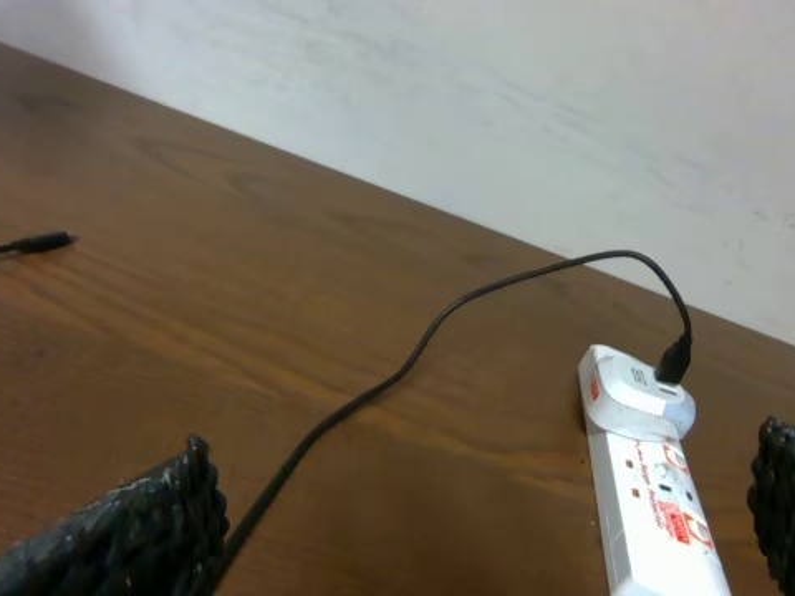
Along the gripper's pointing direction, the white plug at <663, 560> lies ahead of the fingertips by 4.9 inches.
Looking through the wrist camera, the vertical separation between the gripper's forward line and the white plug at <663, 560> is 6.7 inches down.
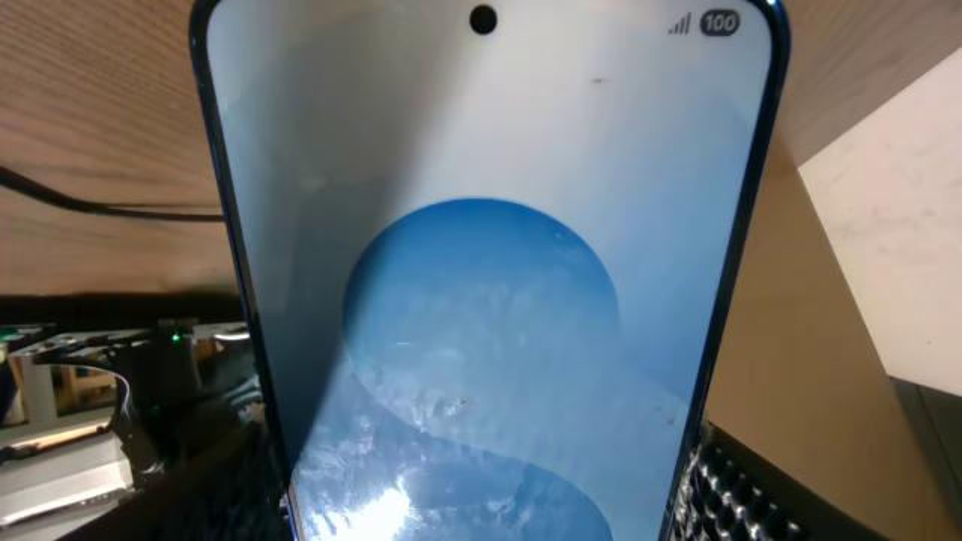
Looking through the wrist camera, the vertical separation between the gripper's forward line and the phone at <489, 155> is 2.3 inches up.
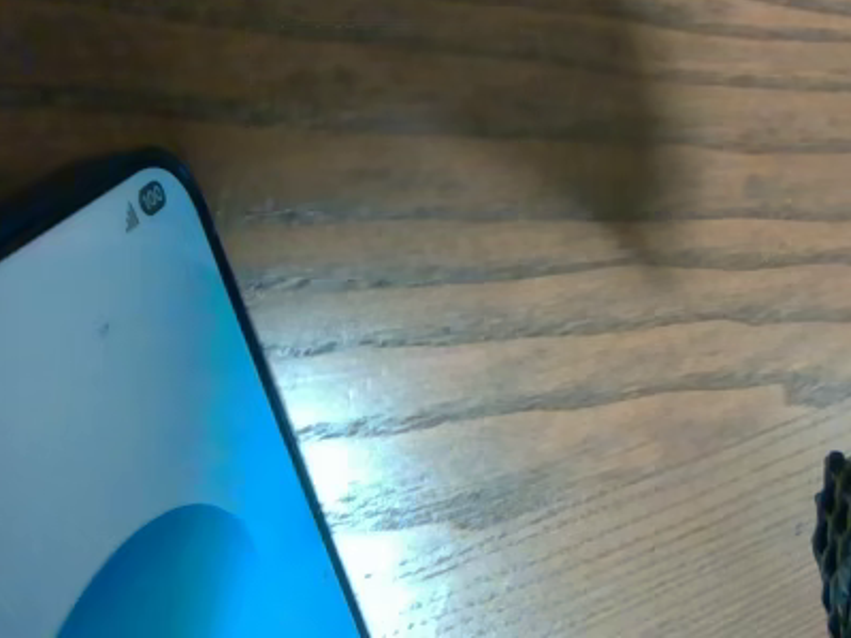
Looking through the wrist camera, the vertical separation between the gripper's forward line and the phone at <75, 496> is 0.6 inches up.
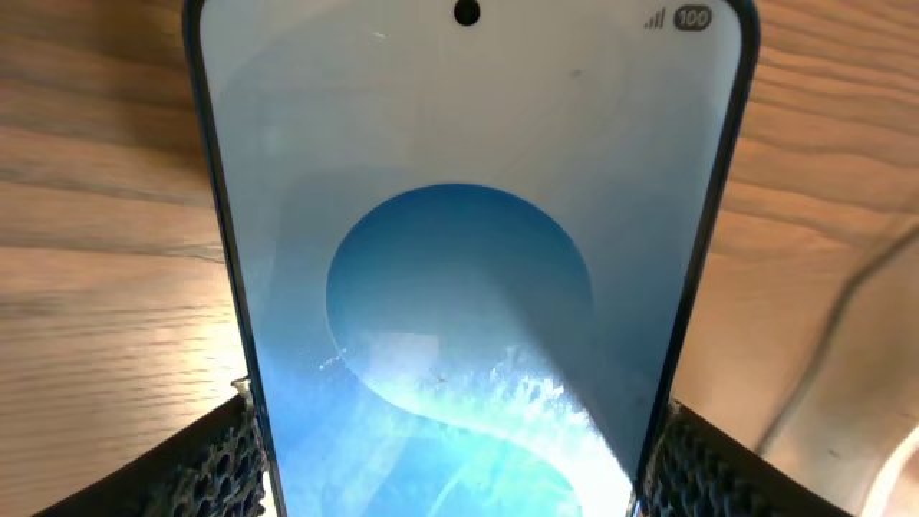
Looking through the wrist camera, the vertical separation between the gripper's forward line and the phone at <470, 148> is 2.3 inches up.
